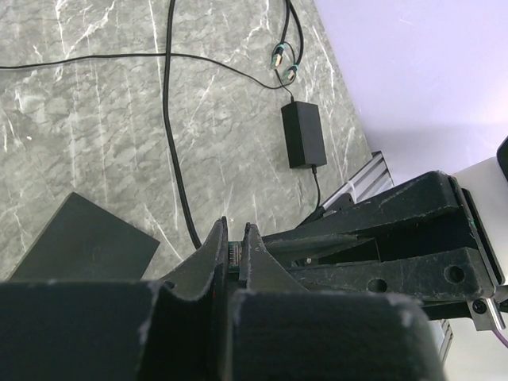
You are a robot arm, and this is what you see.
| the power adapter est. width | 0.064m |
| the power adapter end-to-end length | 0.107m |
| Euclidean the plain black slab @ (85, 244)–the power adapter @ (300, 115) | 0.356m |
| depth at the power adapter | 0.497m |
